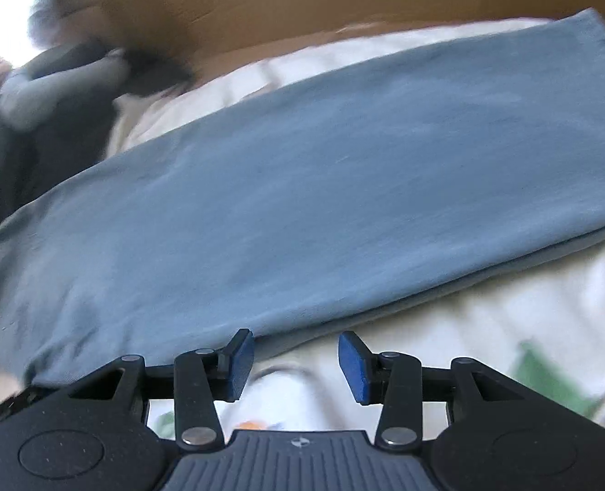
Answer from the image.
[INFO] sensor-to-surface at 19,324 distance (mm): 325
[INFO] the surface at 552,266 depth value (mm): 163
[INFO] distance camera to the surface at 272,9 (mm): 454
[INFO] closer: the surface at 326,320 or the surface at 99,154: surface at 326,320
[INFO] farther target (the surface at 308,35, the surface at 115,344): surface at 308,35
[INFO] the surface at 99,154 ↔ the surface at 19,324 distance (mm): 269
